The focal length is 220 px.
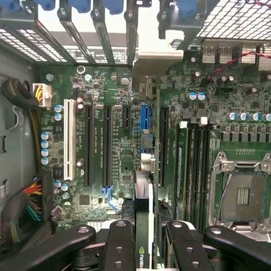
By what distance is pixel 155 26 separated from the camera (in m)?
0.139

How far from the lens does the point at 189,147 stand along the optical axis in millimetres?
247

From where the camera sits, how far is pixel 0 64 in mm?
180

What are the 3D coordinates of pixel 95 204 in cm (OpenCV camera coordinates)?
(-4.5, 7.9, 25.2)

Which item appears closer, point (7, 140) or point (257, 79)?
point (7, 140)

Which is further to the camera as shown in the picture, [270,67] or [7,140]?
[270,67]

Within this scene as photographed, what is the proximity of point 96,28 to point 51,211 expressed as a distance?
0.632 ft

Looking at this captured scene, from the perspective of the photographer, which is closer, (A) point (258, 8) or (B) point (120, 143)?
(A) point (258, 8)

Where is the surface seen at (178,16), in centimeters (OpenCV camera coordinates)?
(2.6, -7.2, 13.5)

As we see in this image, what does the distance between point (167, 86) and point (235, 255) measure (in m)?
0.188

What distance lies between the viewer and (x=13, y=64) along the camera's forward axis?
19.8 centimetres

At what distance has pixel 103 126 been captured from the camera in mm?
246

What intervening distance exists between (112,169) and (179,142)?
81mm

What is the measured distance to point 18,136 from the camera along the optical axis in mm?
212

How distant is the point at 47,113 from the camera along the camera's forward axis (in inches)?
9.59

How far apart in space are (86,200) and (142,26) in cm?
19.1

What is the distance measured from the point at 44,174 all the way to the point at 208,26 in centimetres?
20.9

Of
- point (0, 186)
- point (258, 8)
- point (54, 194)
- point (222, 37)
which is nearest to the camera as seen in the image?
point (258, 8)

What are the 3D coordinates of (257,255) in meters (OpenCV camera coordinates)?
(0.046, 0.045, 0.082)

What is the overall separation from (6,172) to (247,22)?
0.235m

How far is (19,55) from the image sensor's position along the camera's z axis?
204 millimetres

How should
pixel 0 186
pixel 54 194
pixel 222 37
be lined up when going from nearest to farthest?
pixel 0 186 → pixel 222 37 → pixel 54 194

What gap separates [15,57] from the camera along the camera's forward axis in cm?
20.1
